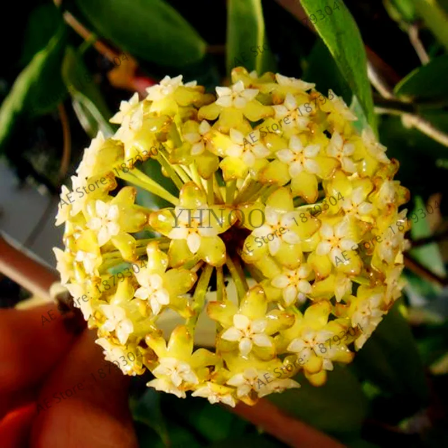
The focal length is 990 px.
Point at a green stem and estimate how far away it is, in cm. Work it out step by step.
Position in the image: (199, 296)
Edges: (190, 332), (209, 264)
Size in pixels = √((209 − 190)² + (332 − 264)²) = 71 px
Real size ≈ 1.2 cm
Distance = focal length × real size ÷ size in pixels = 990 × 1.2 ÷ 71 = 16.7 cm
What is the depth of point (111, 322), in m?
0.170
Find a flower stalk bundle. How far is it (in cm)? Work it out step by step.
Position in the image: (239, 230)
Edges: (57, 266), (407, 199)
Size in pixels = √((407 − 57)² + (266 − 199)²) = 356 px
Real size ≈ 6.1 cm
Distance = focal length × real size ÷ size in pixels = 990 × 6.1 ÷ 356 = 17.0 cm
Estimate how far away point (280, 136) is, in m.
0.169
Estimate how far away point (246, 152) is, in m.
0.166
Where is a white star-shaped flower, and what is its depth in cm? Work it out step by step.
Position in the image: (367, 317)
Edges: (356, 349), (376, 294)
Size in pixels = √((376 − 356)² + (349 − 294)²) = 59 px
Real size ≈ 1.0 cm
Distance = focal length × real size ÷ size in pixels = 990 × 1.0 ÷ 59 = 16.8 cm
